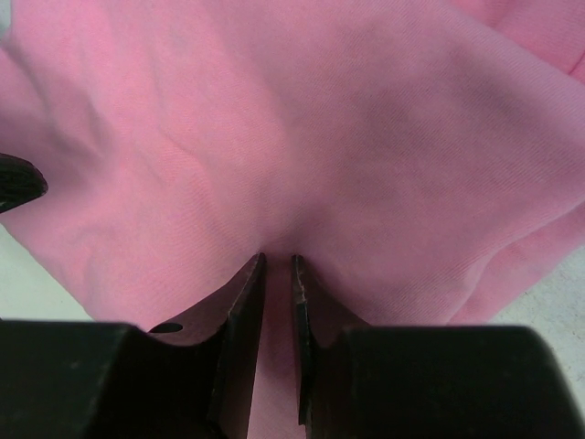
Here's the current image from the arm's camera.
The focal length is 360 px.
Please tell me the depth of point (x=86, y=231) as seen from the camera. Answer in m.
The estimated depth of point (x=86, y=231) from the camera is 0.167 m.

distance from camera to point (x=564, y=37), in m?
The distance from the camera to point (x=564, y=37) is 0.107 m.

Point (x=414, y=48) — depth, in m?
Point (x=414, y=48) appears at a camera distance of 0.106 m.

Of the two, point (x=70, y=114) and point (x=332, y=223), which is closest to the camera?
In the comparison between point (x=70, y=114) and point (x=332, y=223), the closer to the camera is point (x=332, y=223).

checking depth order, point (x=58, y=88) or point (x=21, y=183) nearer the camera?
Of point (x=58, y=88) and point (x=21, y=183), the shallower in depth is point (x=21, y=183).

